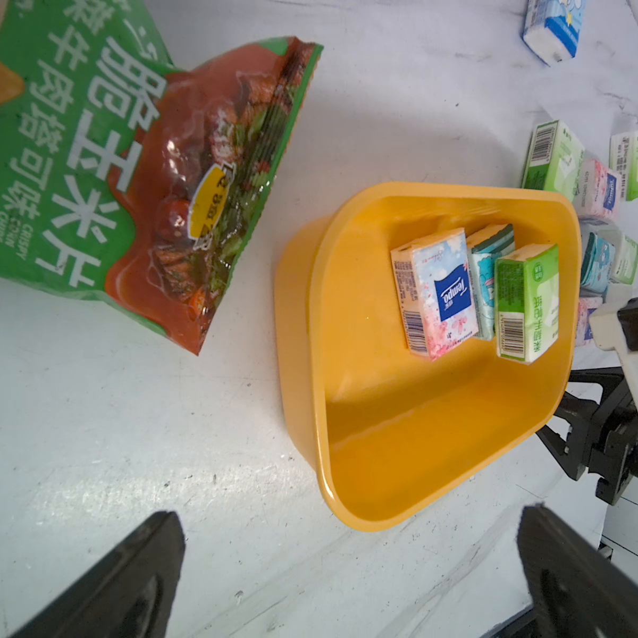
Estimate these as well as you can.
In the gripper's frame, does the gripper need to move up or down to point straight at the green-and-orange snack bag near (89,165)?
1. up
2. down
1. up
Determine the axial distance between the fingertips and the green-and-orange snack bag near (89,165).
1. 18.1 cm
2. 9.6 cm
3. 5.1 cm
3. 5.1 cm
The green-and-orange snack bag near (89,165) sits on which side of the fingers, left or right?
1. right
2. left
2. left
